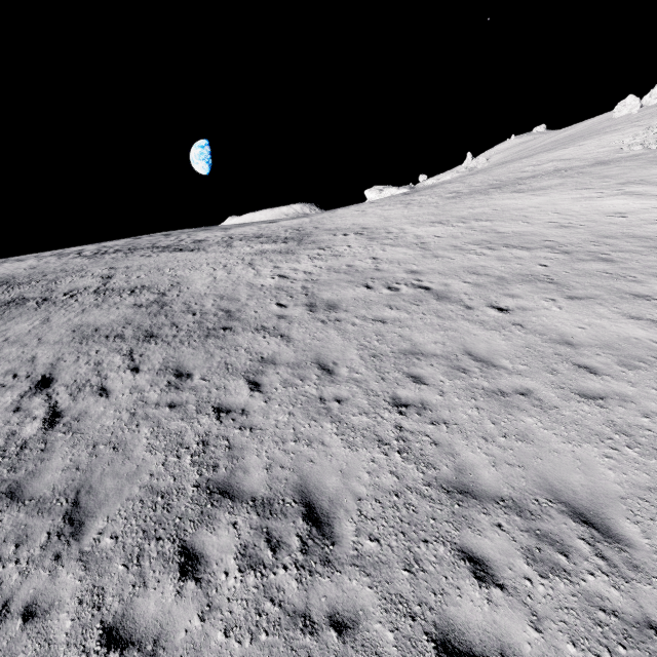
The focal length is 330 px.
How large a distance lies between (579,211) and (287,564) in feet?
71.5

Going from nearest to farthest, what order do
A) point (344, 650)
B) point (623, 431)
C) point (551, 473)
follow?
point (344, 650) → point (551, 473) → point (623, 431)

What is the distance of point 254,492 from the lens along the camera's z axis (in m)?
5.82

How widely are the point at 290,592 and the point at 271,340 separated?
716 centimetres

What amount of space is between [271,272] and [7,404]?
38.0 ft

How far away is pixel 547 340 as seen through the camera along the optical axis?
29.8 ft

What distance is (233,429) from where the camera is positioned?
7211 mm

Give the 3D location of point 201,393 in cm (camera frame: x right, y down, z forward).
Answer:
(-327, 168, 847)

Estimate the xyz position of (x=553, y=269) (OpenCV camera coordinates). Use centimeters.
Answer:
(885, -232, 1290)

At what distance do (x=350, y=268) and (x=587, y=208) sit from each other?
13747 millimetres

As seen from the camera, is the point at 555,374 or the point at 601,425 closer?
the point at 601,425

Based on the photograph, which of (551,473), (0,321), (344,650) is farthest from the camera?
(0,321)

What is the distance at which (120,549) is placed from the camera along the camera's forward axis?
16.7ft

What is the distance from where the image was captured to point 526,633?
3910 millimetres

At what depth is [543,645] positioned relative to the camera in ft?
12.5

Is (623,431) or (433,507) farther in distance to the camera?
(623,431)

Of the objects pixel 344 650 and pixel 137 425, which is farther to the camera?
pixel 137 425

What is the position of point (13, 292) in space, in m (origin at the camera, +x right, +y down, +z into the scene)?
(-19.53, -2.26, 20.39)

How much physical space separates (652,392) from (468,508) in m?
5.23

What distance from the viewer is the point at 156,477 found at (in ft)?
20.5

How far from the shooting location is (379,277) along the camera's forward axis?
1474 cm

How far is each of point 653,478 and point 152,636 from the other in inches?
308

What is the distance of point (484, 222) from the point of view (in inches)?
784
